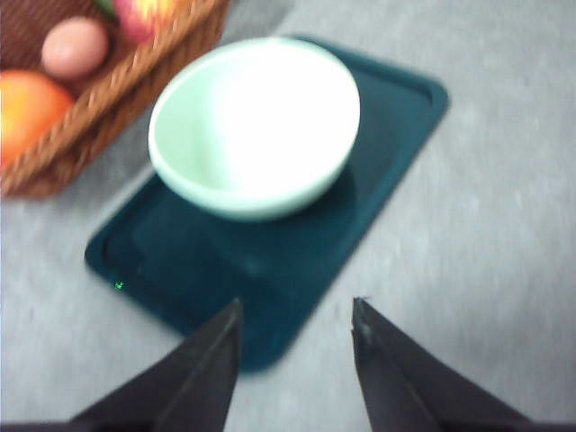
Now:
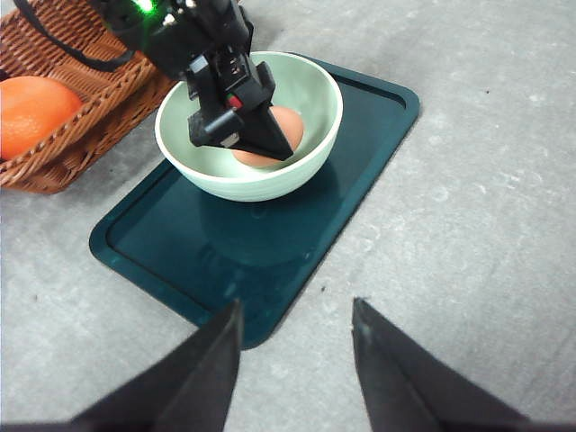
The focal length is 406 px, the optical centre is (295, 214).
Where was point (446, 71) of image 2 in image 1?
[478, 55]
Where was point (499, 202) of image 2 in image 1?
[538, 211]
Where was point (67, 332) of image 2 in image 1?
[64, 354]
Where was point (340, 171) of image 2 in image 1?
[357, 177]
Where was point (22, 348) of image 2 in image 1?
[17, 370]
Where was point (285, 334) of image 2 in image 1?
[295, 363]
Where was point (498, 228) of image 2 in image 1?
[535, 243]
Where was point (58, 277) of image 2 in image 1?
[54, 292]
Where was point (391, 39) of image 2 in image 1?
[416, 16]
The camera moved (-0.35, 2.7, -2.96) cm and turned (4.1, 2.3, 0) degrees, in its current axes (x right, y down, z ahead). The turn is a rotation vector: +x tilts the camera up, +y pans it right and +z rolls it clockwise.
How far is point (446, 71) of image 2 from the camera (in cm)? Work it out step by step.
Match in image 1: (478, 55)
Lens distortion: small
Without the rotation = (478, 55) rotated by (-4.1, -2.3, 0) degrees = (455, 90)
Disparity in y = 90 - 71 = 19 px
Pixels from centre = 90 - 214 = -124 px
Depth = (focal length * move down - pixels from centre * move ahead) / disparity = (406 * 2.7 - (-124) * (-2.96)) / 19 = (1096.2 - 367.04) / 19 = 729.16 / 19 = 38.4 cm
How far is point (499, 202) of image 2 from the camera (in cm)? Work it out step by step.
Match in image 1: (538, 211)
Lens distortion: small
Without the rotation = (538, 211) rotated by (-4.1, -2.3, 0) degrees = (517, 240)
Disparity in y = 240 - 202 = 38 px
Pixels from centre = 240 - 214 = 26 px
Depth = (focal length * move down - pixels from centre * move ahead) / disparity = (406 * 2.7 - 26 * (-2.96)) / 38 = (1096.2 - (-76.96)) / 38 = 1173.16 / 38 = 30.9 cm
